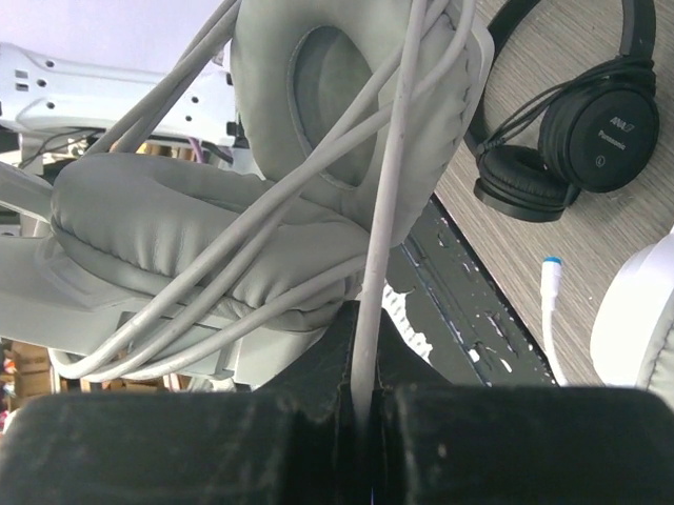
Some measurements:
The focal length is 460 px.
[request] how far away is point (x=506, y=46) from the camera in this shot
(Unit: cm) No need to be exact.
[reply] 37
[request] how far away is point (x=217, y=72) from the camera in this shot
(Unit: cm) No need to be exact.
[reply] 44
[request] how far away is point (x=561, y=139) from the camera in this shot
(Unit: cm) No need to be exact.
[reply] 27
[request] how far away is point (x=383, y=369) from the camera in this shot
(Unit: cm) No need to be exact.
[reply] 9
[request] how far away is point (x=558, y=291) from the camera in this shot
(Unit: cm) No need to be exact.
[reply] 34
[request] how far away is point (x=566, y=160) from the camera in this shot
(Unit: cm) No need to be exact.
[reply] 27
